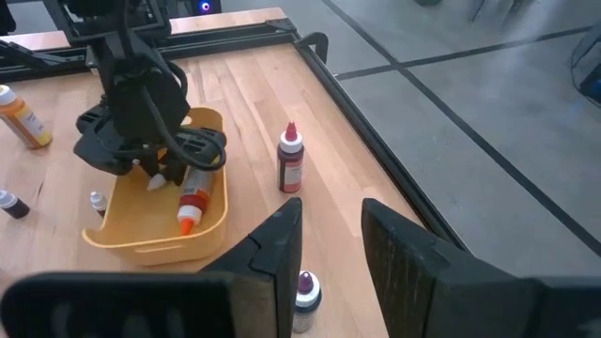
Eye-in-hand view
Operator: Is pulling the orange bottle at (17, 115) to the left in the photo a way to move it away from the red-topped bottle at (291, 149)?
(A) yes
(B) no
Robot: (A)
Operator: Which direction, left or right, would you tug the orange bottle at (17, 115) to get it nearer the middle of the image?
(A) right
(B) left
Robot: (A)
